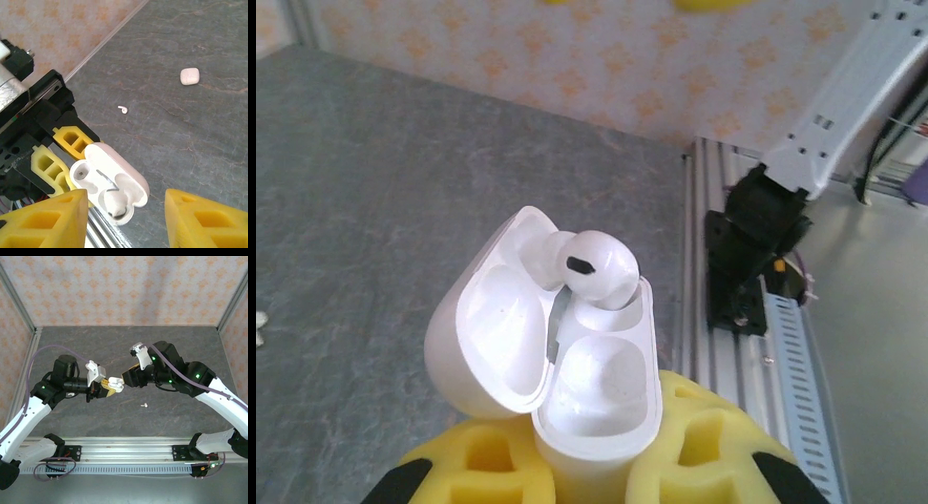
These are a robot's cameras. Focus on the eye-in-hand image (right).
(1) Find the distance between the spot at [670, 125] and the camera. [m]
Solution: About 0.746 m.
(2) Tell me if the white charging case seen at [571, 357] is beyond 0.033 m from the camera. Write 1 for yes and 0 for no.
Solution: 1
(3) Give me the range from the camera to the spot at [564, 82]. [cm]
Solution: About 72.5 cm.
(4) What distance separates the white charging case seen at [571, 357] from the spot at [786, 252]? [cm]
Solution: About 42.9 cm.
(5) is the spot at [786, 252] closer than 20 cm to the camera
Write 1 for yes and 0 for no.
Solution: 0
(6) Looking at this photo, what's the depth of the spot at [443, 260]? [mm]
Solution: About 457 mm.
